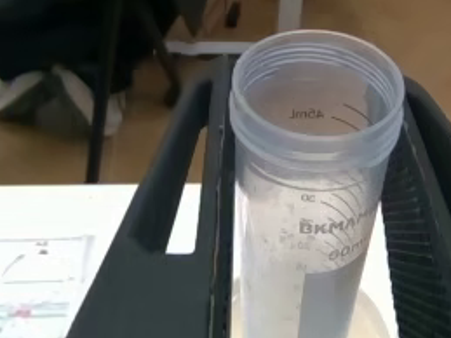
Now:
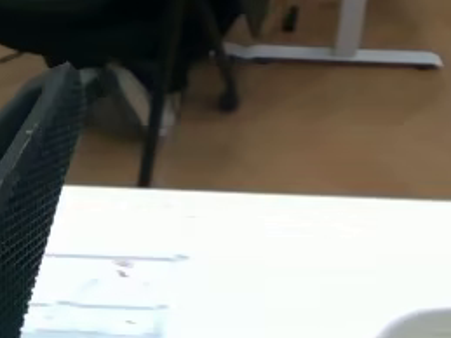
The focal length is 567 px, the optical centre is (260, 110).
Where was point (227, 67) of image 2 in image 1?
[170, 64]
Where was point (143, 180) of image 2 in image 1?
[91, 176]
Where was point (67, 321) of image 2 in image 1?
[1, 296]
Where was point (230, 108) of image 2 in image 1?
[176, 105]
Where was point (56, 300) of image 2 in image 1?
out of view
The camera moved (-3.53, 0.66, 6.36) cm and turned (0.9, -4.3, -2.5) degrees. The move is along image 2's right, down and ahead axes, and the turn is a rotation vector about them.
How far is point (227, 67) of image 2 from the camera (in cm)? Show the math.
Same point in image 1: (170, 64)
Lens distortion: small
Without the rotation = (170, 64) rotated by (-0.9, 4.3, 2.5) degrees = (215, 70)
Shift in x = 215 − 227 = -12 px
Pixels from centre = 215 − 260 = -45 px
Depth = (focal length × move right − pixels from centre × move ahead) / shift = (567 × (-3.53) − (-45) × 6.36) / (-12) = (-2001.51 − (-286.2)) / (-12) = -1715.31 / (-12) = 142.9 cm
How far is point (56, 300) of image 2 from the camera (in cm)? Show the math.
Same point in image 1: out of view, so can't triangulate
Depth ≈ 20.7 cm
